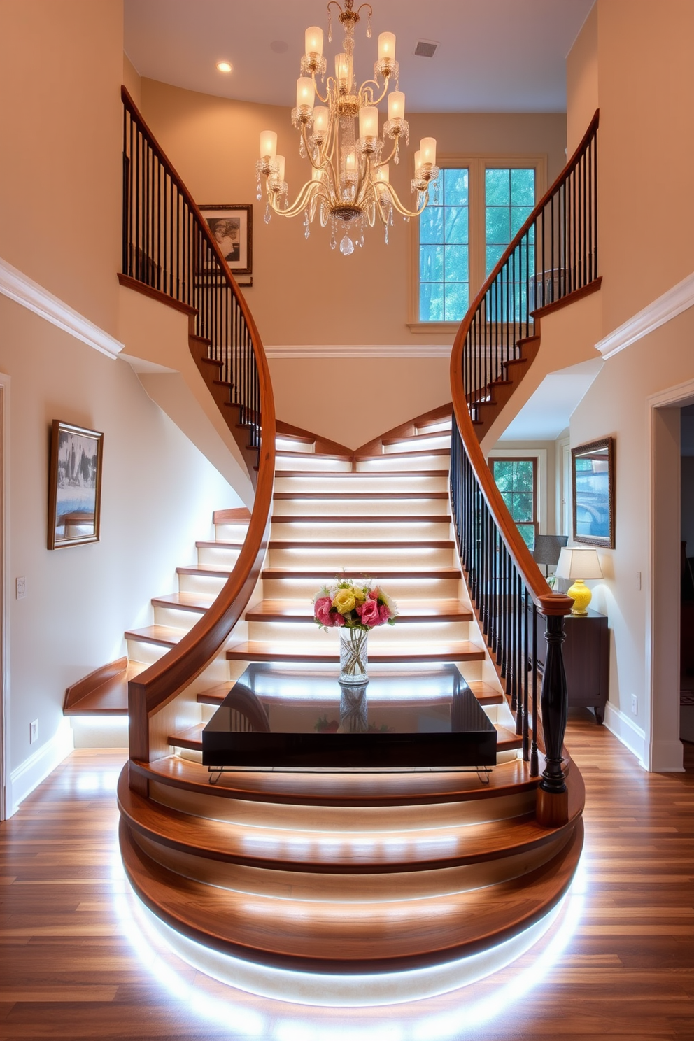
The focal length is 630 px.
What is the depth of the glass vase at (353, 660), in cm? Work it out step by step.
Endpoints: (353, 628), (353, 686)
Actual span: about 28.6 cm
Span in the image = 686 - 628 = 58 px
Depth = focal length * actual span / span in the image = 630 * 28.6 / 58 = 310.7 cm
